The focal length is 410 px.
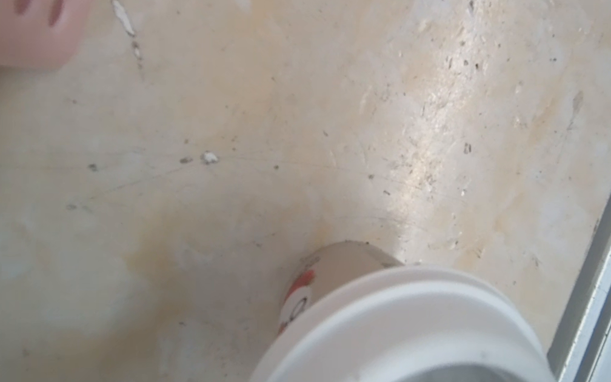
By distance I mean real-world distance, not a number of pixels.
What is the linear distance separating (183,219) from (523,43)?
13.3 cm

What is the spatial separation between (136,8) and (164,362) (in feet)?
0.33

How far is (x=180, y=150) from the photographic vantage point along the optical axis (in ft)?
0.43

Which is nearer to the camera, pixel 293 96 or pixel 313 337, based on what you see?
pixel 313 337

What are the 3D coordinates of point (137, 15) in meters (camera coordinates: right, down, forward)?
(-0.045, -0.046, 0.123)

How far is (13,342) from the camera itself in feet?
0.45

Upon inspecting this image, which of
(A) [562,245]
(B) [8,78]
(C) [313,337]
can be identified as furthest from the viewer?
(A) [562,245]

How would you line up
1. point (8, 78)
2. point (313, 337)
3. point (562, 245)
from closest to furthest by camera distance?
point (313, 337), point (8, 78), point (562, 245)

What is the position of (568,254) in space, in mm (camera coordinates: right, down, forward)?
(114, 26, 160)

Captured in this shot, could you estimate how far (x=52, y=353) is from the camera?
0.454 ft

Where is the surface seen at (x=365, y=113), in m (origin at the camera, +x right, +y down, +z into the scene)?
(0.021, -0.025, 0.136)

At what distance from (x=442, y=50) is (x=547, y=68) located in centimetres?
4.6

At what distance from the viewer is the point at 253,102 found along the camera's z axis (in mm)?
131

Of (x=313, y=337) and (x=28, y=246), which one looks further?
(x=28, y=246)

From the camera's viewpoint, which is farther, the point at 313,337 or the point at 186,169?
the point at 186,169

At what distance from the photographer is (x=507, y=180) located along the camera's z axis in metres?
0.15

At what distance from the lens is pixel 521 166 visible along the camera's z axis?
0.487ft

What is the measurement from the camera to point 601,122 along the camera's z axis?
150 mm

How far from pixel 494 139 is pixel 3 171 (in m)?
0.15

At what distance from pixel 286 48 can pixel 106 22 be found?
0.05m

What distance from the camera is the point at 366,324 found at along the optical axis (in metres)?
0.07

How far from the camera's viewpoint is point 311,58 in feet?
0.43

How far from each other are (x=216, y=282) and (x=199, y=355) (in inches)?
0.92
